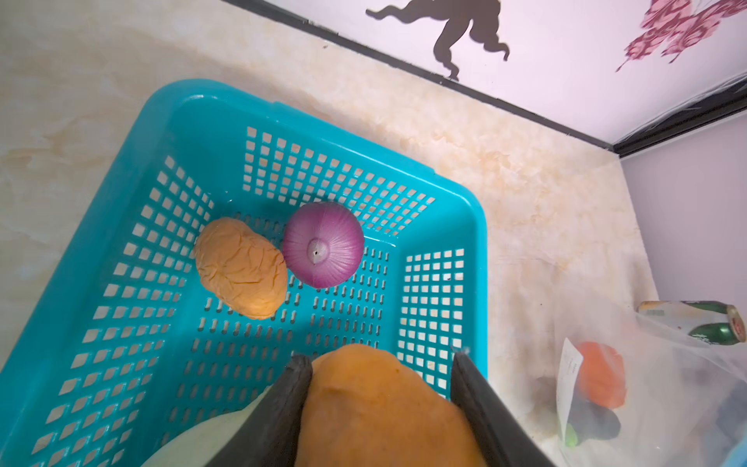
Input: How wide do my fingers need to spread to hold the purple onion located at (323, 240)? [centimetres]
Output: 6.8 centimetres
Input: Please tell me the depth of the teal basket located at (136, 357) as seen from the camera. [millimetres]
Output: 170 millimetres
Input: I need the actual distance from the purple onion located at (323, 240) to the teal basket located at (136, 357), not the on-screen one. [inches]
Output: 5.5 inches
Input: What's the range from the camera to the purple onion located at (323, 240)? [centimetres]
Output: 21.6 centimetres
